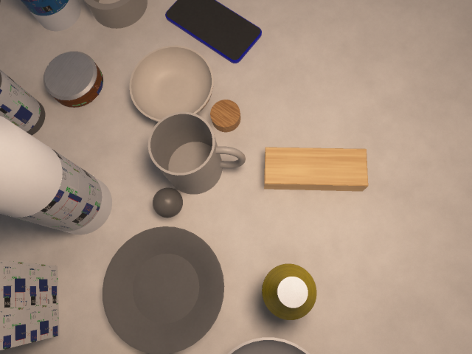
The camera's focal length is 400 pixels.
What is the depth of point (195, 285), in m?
0.549
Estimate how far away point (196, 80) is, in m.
0.629
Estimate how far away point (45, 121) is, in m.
0.633
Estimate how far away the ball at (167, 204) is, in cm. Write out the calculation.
Physical span ≈ 4.1 cm
Opposite edges: (167, 187), (167, 217)
Span in the image = 217 - 187 = 30 px
Depth = focal length * physical span / span in the image = 400 * 4.1 / 30 = 54.7 cm
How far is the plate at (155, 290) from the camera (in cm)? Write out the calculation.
Physical span ≈ 16.4 cm
Opposite edges: (102, 290), (223, 290)
Span in the image = 223 - 102 = 121 px
Depth = focal length * physical span / span in the image = 400 * 16.4 / 121 = 54.2 cm
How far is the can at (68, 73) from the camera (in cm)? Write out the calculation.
Physical span ≈ 8.8 cm
Opposite edges: (53, 59), (94, 99)
Span in the image = sqrt((94 - 53)^2 + (99 - 59)^2) = 57 px
Depth = focal length * physical span / span in the image = 400 * 8.8 / 57 = 61.8 cm
